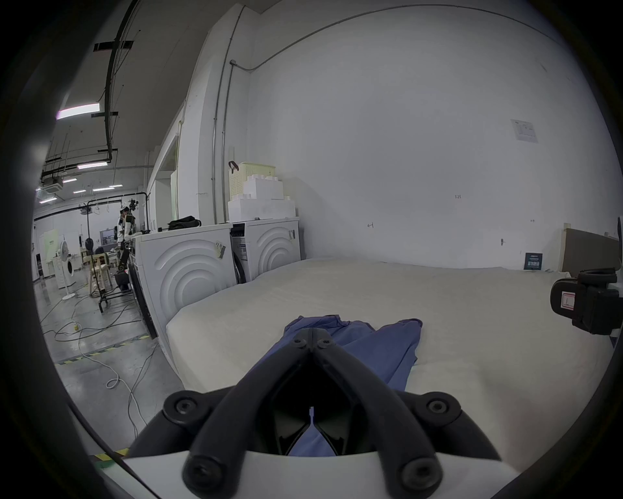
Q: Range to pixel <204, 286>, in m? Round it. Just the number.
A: 0.88
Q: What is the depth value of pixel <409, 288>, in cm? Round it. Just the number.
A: 73
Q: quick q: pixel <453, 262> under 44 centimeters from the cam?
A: No
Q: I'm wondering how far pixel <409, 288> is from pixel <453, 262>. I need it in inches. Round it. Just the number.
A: 24
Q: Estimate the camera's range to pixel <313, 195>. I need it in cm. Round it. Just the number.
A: 157
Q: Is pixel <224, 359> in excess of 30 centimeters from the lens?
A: Yes
